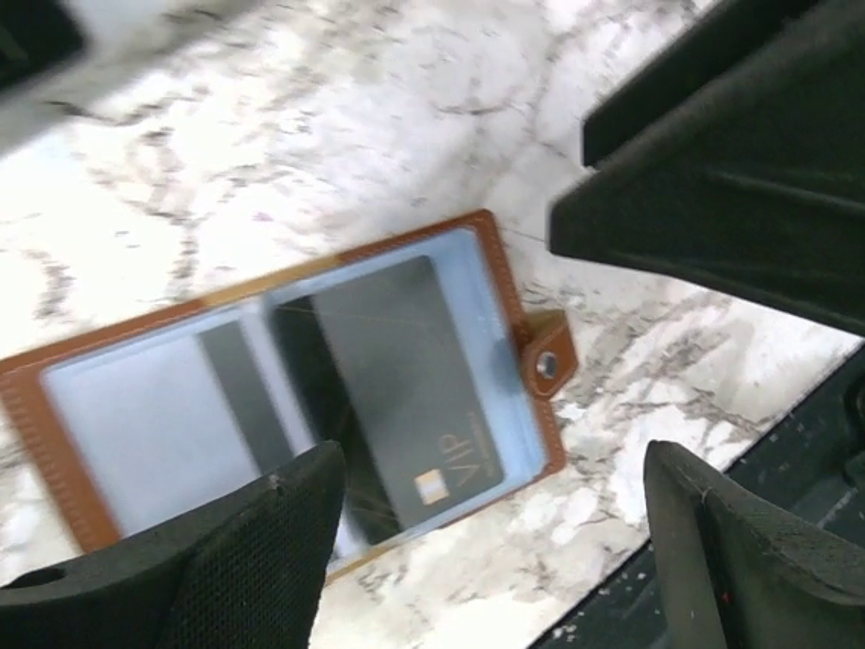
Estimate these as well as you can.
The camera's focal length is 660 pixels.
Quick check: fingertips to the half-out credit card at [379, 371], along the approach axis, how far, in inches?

Approx. 2.3 inches.

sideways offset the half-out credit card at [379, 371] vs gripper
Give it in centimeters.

4.0 centimeters left.

